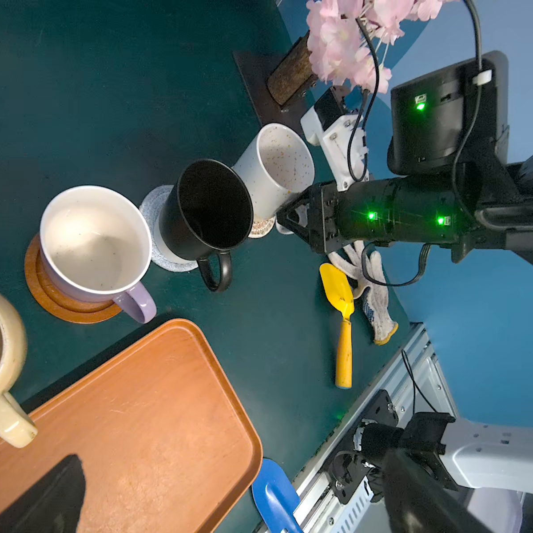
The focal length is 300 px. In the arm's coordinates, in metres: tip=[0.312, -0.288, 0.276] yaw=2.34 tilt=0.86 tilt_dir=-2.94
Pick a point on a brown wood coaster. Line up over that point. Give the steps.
Brown wood coaster: at (75, 312)
Going straight down, the gripper lands at: (101, 378)
Gap right in the image ≈ -0.031 m
Gap up in the image ≈ 0.062 m
Image right, in the arm's axes = (cos(yaw), sin(yaw)) = (cos(2.34), sin(2.34)) = (-0.696, 0.718)
Image up, in the arm's axes = (-sin(yaw), cos(yaw)) = (-0.718, -0.696)
Move = gap right · image right + gap up · image up = -0.031 · (-0.696, 0.718) + 0.062 · (-0.718, -0.696) = (-0.023, -0.065) m
Target = tip + move = (0.312, -0.288) + (-0.023, -0.065) = (0.289, -0.353) m
Distance to move = √((-0.023)² + (-0.065)²) = 0.069 m
Already lined up (within 0.02 m)? 0.069 ≥ 0.02, so no
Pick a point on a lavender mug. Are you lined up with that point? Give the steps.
Lavender mug: at (96, 234)
Going straight down, the gripper lands at: (101, 378)
Gap right in the image ≈ -0.022 m
Gap up in the image ≈ 0.133 m
Image right, in the arm's axes = (cos(yaw), sin(yaw)) = (cos(2.34), sin(2.34)) = (-0.696, 0.718)
Image up, in the arm's axes = (-sin(yaw), cos(yaw)) = (-0.718, -0.696)
Move = gap right · image right + gap up · image up = -0.022 · (-0.696, 0.718) + 0.133 · (-0.718, -0.696) = (-0.080, -0.108) m
Target = tip + move = (0.312, -0.288) + (-0.080, -0.108) = (0.232, -0.396) m
Distance to move = √((-0.080)² + (-0.108)²) = 0.134 m
Lined up (within 0.02 m)? 0.134 ≥ 0.02, so no
